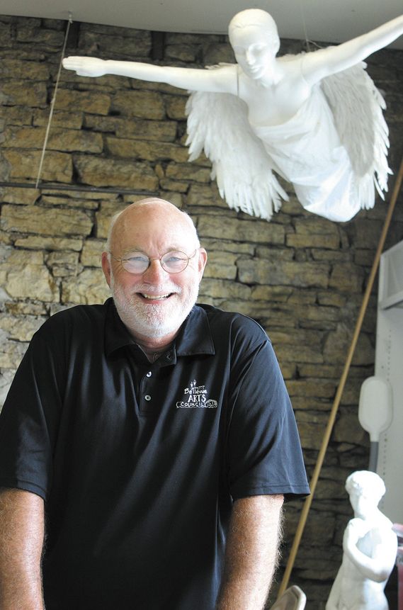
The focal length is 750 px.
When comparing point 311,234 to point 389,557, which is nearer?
point 389,557

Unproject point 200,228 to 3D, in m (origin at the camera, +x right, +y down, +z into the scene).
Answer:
(0.00, -0.38, 3.74)

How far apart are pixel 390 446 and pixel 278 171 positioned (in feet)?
4.66

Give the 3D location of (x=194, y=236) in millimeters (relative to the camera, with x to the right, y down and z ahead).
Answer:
(-14, -132, 1452)

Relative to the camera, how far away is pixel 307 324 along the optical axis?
375 cm

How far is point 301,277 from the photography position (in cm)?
378

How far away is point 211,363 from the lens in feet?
4.50

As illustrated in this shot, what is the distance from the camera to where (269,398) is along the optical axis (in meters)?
1.34

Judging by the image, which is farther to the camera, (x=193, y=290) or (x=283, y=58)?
(x=283, y=58)

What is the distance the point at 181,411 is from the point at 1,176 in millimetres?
2659

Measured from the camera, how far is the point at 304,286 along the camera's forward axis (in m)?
3.78

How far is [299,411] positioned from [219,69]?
5.43 ft

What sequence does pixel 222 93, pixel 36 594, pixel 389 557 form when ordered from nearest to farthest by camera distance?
pixel 36 594 < pixel 389 557 < pixel 222 93

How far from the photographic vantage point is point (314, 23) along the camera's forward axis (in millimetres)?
3693

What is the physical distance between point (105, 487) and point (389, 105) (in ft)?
10.4

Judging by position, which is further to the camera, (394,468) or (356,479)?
(394,468)

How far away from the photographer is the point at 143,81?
151 inches

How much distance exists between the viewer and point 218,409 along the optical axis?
1.32 metres

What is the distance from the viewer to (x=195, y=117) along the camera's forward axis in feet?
11.1

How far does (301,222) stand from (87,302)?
1.16 metres

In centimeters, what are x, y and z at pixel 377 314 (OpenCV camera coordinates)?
(88, 5, 375)

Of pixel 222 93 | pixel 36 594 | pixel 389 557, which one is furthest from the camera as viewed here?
pixel 222 93

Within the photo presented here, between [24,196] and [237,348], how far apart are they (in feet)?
8.30
